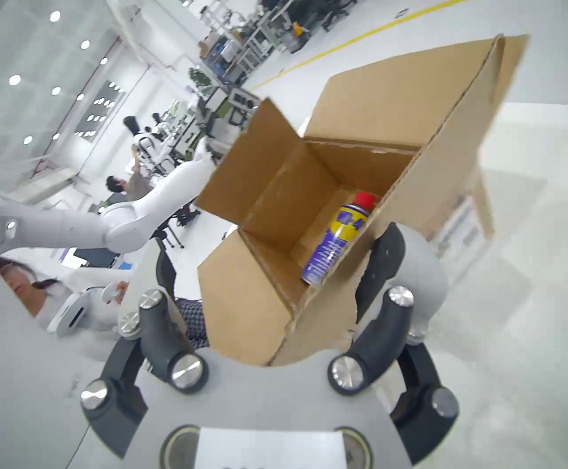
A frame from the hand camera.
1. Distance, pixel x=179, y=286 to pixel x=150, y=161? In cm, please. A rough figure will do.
about 181 cm
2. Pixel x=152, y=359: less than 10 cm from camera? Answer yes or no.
yes
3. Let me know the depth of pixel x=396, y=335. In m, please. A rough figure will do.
about 0.06 m
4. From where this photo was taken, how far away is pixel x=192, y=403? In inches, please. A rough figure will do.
about 2 in
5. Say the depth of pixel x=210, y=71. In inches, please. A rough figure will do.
about 192 in
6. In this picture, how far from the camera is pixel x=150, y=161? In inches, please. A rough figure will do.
about 115 in
